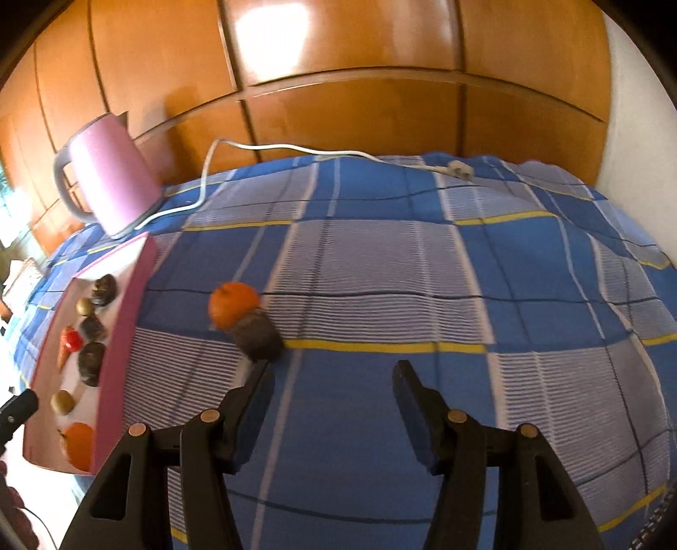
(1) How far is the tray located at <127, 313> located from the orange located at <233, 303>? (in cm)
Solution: ~13.0 centimetres
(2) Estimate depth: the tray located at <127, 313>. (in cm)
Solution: ~19.3 centimetres
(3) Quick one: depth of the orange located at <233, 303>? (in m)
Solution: ~0.173 metres
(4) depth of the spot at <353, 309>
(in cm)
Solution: ~19.5 centimetres
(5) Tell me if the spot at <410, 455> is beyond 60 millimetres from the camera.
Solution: Yes
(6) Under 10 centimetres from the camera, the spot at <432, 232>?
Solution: No
